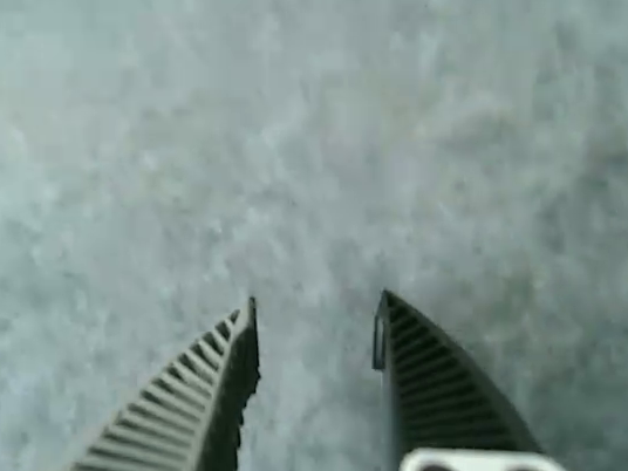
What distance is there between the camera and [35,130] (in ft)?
0.752

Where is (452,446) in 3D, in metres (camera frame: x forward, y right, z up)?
(0.081, 0.021, -0.032)

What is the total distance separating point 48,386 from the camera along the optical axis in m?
0.186

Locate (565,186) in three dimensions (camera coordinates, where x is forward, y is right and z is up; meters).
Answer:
(0.163, 0.076, 0.015)

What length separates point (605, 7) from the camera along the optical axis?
0.181 m

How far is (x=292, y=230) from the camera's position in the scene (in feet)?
0.595

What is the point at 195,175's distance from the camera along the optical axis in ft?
0.651

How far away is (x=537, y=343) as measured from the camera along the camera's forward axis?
0.151 m

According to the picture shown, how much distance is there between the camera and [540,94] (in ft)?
0.575

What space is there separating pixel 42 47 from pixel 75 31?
0.018 metres

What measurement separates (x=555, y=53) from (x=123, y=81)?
168mm

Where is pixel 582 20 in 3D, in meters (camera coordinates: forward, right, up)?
(0.181, 0.091, 0.072)

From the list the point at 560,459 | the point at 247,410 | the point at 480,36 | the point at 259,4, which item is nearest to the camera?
the point at 560,459

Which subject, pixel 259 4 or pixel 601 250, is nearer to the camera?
pixel 601 250

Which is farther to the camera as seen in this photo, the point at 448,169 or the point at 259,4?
the point at 259,4

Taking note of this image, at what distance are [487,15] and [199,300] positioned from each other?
0.470ft

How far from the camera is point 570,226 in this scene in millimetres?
159

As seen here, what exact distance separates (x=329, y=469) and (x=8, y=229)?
0.159 metres

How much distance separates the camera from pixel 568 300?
15.3cm

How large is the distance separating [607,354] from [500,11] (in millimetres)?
121

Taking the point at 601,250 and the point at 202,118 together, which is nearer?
the point at 601,250

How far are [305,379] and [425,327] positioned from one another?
65 millimetres

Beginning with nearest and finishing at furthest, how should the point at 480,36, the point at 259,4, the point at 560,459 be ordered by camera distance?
the point at 560,459 < the point at 480,36 < the point at 259,4
